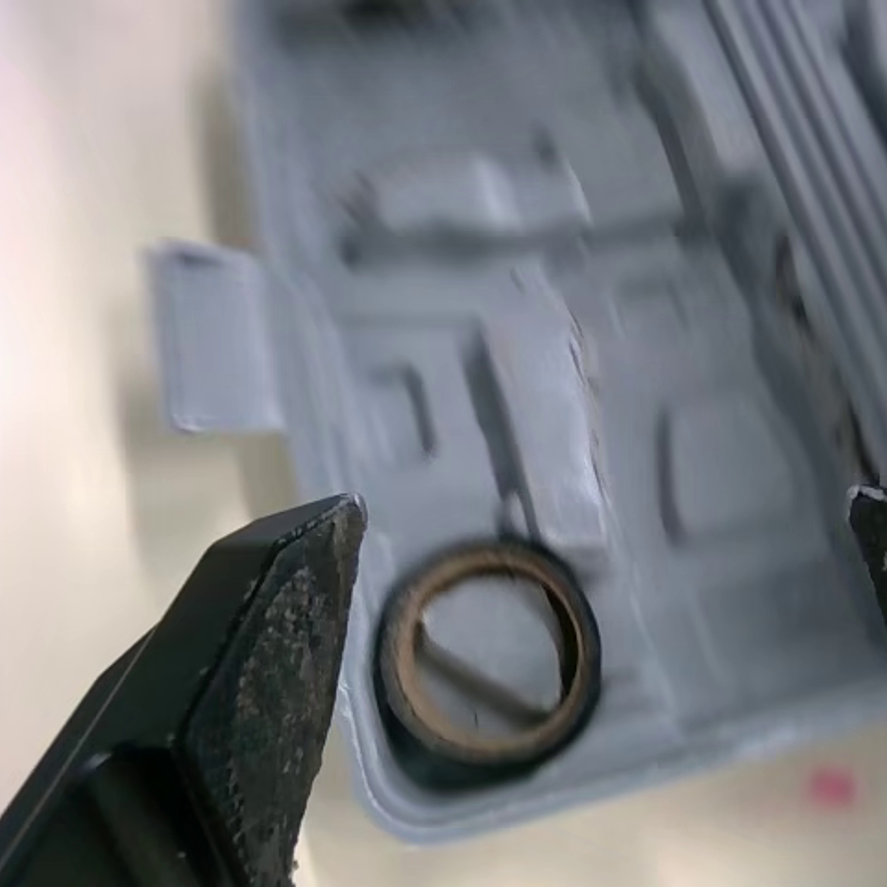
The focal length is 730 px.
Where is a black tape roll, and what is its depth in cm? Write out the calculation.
Location: (442, 756)
Edges: (454, 546), (518, 775)
Span in the image = √((518 - 454)² + (775 - 546)²) = 238 px
Physical span ≈ 4.3 cm
Distance = focal length · physical span / span in the image = 730 · 4.3 / 238 = 13.2 cm
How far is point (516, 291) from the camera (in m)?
0.165
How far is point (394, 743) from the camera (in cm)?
12.9
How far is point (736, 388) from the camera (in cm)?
16.0
